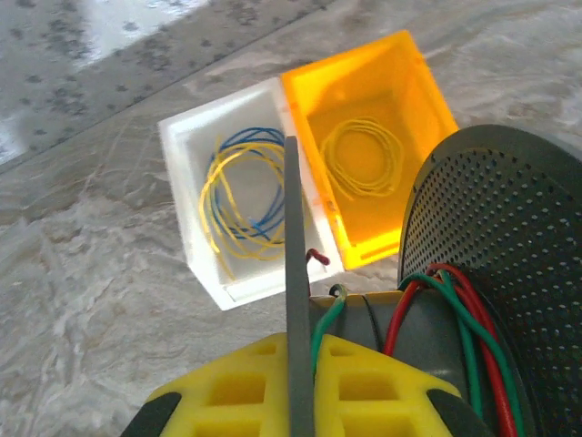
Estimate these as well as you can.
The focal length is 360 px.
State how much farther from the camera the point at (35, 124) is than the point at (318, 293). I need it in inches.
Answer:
The additional distance from the camera to the point at (35, 124), beyond the point at (318, 293), is 2.8 inches.
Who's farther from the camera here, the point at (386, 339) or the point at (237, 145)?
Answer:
Comparing the point at (237, 145) and the point at (386, 339), the more distant object is the point at (237, 145).
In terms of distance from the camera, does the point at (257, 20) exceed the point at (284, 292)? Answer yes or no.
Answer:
yes
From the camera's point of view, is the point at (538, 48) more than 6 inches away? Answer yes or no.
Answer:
yes
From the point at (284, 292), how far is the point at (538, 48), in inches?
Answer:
A straight line from the point at (284, 292) to the point at (538, 48) would be 14.4 inches long.
